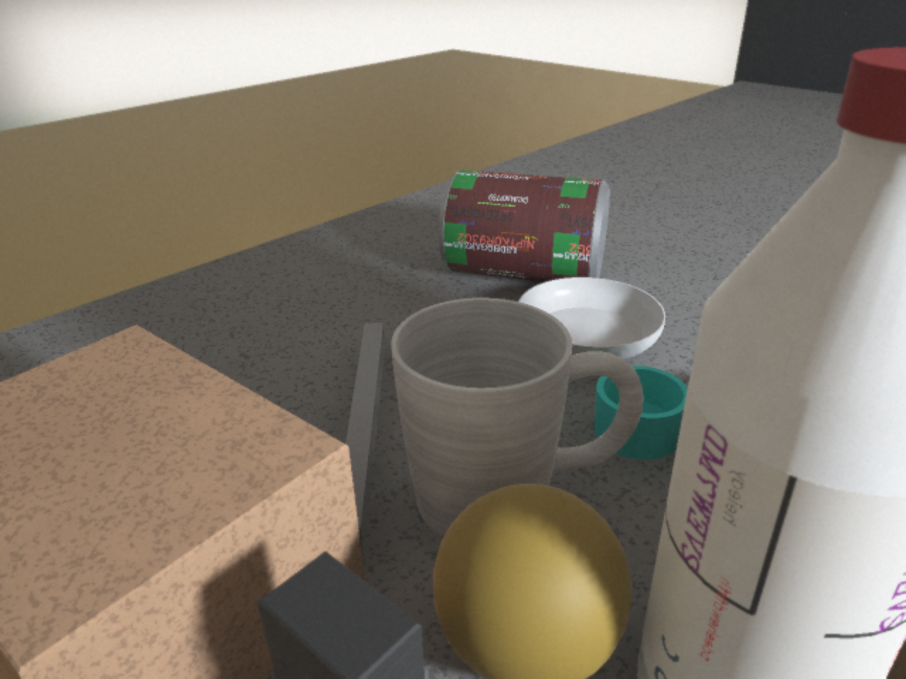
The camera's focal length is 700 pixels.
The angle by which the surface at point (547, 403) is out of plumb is 3 deg.
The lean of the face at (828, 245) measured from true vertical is 28 deg.
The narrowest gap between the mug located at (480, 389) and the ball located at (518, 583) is 12 millimeters.
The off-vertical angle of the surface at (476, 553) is 52 deg.
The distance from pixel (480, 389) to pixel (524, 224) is 241 millimeters.
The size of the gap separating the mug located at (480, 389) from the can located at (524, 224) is 166 millimeters.
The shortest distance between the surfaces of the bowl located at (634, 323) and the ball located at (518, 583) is 145 millimeters.
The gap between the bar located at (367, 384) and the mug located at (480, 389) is 20 millimeters.
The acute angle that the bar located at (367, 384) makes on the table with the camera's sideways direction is 88 deg.
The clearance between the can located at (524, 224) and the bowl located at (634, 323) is 6 millimeters.
